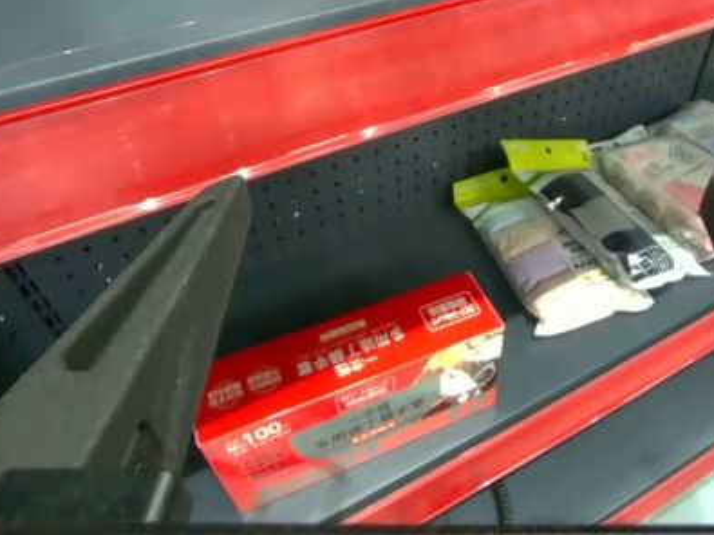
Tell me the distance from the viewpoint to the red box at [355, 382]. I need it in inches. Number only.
17.6

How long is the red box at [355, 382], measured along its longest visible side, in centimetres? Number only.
24.3

